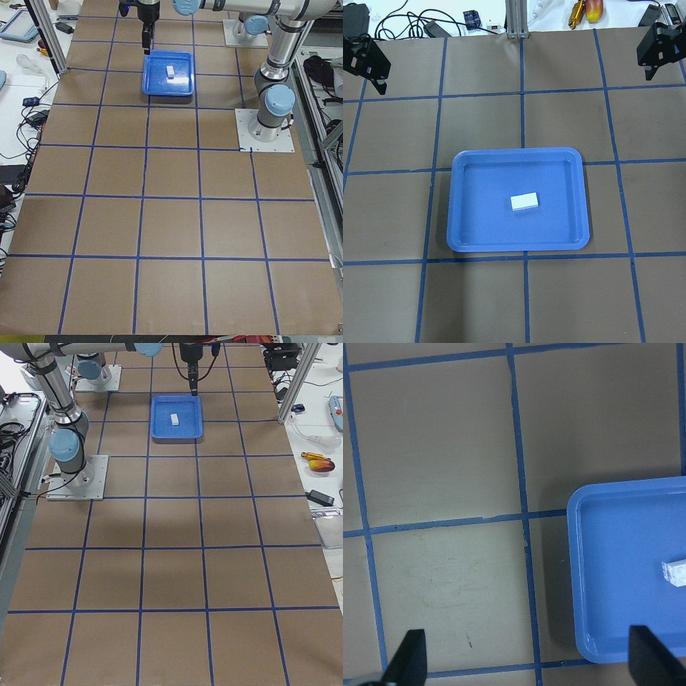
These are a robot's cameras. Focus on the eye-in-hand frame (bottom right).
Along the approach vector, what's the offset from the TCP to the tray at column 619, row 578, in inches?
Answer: 13.4
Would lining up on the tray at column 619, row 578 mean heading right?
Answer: Yes
